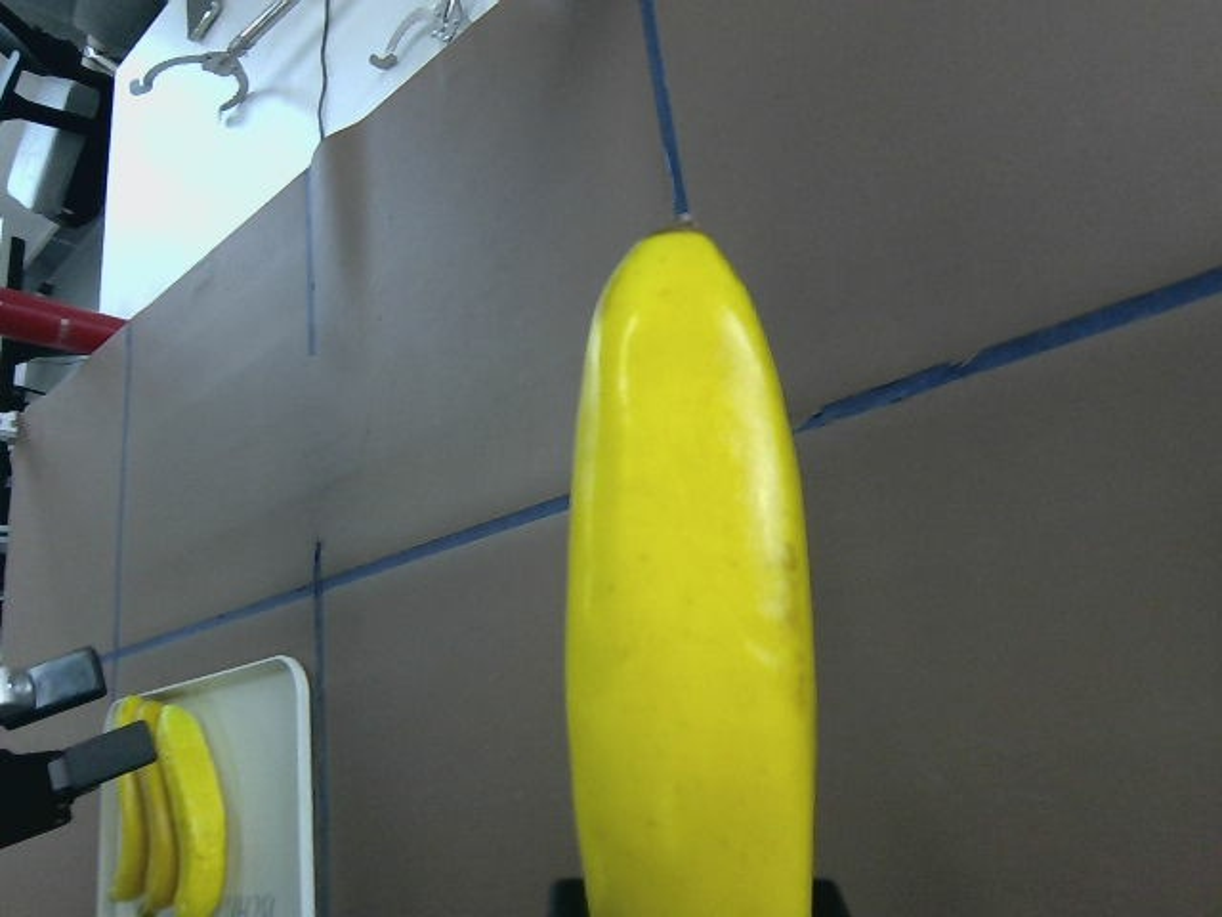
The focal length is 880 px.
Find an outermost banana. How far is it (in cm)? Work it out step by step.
Pixel: (690, 650)
Opposite edges: (569, 572), (806, 572)
Apparent size = 806 - 569 = 237 px
Actual size: about 3.6 cm
Depth = focal length * actual size / apparent size = 880 * 3.6 / 237 = 13.4 cm
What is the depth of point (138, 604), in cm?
93.9
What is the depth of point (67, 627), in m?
1.064
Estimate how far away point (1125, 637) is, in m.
0.342
